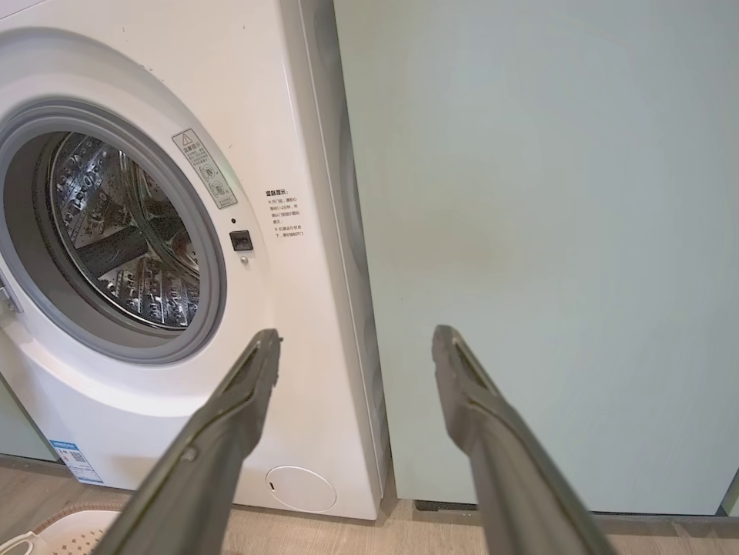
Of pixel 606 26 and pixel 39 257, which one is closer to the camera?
pixel 606 26

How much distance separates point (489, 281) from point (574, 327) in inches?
3.93

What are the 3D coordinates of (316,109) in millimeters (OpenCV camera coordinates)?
(-46, -146, 323)

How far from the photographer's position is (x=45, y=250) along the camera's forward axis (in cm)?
50.4

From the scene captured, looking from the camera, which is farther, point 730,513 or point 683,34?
point 730,513

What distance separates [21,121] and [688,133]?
64.0 centimetres

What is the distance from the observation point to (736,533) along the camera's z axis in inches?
20.45

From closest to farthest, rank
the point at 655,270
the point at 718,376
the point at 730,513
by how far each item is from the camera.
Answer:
1. the point at 655,270
2. the point at 718,376
3. the point at 730,513

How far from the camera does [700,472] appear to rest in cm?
44.5

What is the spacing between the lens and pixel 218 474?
2.54 inches

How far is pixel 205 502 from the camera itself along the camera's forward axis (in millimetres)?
59

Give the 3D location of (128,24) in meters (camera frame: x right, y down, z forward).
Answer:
(-0.209, -0.220, 0.306)

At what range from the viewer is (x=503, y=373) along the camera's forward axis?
0.418 meters

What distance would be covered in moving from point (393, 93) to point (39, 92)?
366 mm

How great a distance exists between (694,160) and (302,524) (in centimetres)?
68.5

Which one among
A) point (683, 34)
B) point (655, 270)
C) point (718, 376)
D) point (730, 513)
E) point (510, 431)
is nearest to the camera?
point (510, 431)

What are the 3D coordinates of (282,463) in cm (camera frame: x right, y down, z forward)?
(-12.6, 27.2, 53.7)

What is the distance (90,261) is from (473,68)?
647 millimetres

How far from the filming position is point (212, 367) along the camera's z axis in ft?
1.640

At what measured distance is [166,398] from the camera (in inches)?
21.23

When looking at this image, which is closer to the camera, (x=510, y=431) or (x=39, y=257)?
(x=510, y=431)

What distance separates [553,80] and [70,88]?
17.65 inches

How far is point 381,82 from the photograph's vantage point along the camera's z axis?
307mm
